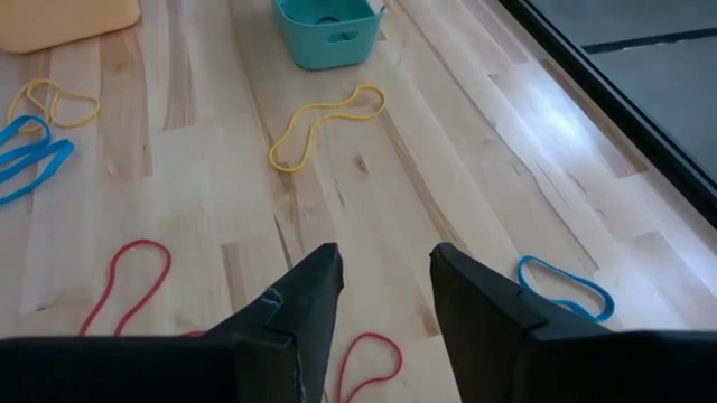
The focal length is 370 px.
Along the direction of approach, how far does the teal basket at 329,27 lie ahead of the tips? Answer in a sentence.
Depth-wise, along the approach, the teal basket at 329,27 lies in front of the fingers by 27.8 centimeters.
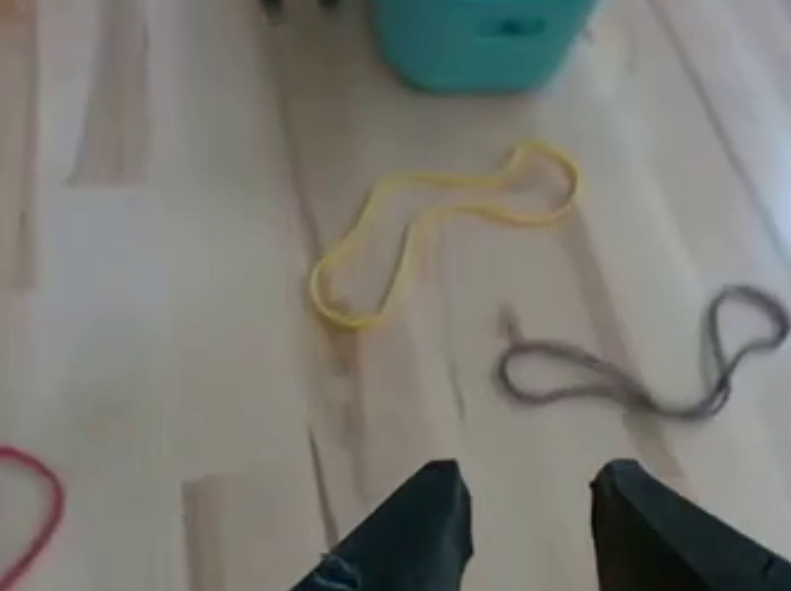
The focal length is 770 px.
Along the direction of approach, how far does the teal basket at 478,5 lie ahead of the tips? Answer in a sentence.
Depth-wise, along the approach, the teal basket at 478,5 lies in front of the fingers by 25.1 centimeters.
